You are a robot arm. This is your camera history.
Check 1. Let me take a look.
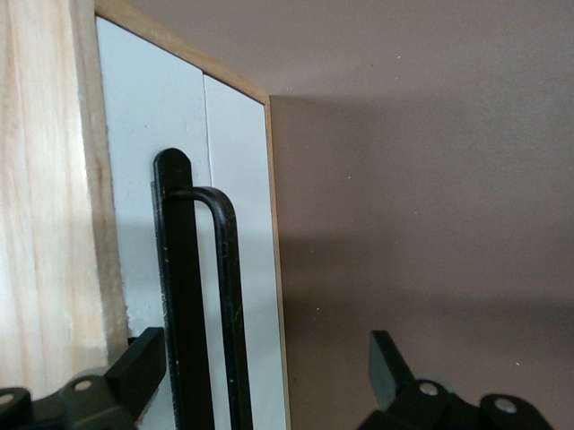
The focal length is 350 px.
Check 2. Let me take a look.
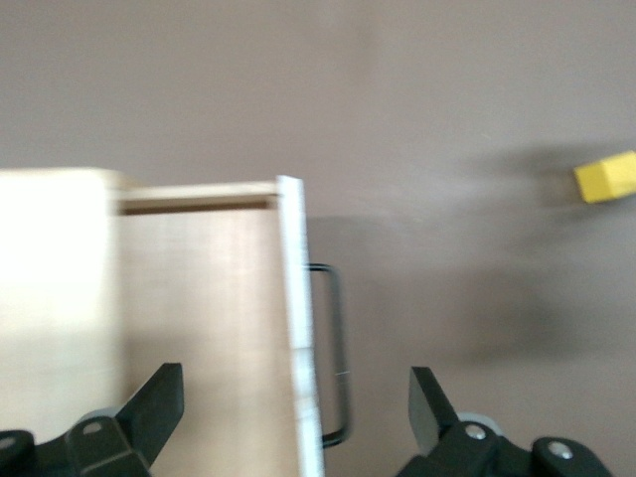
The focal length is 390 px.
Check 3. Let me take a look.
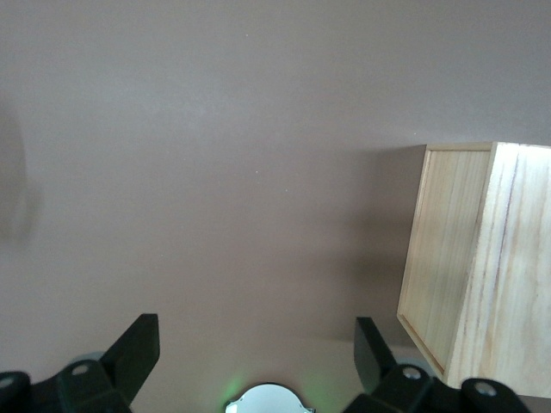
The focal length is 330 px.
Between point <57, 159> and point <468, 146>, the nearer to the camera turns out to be point <468, 146>.
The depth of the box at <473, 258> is forty-three centimetres.
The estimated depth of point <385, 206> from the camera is sixty-four centimetres.
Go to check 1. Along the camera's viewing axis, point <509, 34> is twenty-six centimetres out.
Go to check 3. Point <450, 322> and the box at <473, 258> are eleven centimetres apart.
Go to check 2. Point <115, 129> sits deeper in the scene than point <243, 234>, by sixteen centimetres.
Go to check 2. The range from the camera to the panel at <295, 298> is twenty-eight centimetres.
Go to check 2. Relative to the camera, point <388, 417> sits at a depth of fifty centimetres.
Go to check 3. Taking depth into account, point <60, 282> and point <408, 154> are seventy-four centimetres apart.
